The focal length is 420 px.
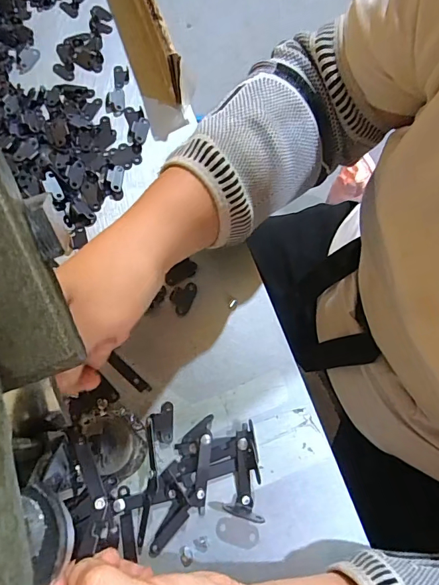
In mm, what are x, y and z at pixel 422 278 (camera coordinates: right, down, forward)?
(140, -10, 286)

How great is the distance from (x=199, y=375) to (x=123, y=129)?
0.25 m

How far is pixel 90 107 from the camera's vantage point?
0.42m

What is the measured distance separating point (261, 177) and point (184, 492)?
8.98 inches

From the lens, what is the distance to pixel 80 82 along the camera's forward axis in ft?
1.41

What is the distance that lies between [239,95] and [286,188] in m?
0.07

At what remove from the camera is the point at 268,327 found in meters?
0.34

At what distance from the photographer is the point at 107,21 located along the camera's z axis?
45.6 centimetres

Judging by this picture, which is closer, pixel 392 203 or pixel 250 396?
pixel 392 203

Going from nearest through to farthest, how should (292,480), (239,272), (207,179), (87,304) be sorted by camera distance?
(87,304) < (207,179) < (292,480) < (239,272)

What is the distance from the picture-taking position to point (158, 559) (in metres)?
0.28

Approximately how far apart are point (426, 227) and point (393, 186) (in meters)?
0.04

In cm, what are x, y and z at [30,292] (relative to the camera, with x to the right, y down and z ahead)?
(-6.9, 0.0, 15.2)

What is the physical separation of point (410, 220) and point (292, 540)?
23.3cm

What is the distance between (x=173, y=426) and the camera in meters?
0.31

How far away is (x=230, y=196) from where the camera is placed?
10.79 inches

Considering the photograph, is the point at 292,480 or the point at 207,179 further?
the point at 292,480

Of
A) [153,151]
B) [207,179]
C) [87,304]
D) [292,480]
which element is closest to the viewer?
[87,304]

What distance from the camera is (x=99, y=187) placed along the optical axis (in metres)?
0.38

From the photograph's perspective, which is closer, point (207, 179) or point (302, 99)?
point (207, 179)

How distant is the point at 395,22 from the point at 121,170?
246 mm

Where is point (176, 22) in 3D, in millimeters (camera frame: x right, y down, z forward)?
(-156, -982, 1513)

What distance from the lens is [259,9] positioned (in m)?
1.63
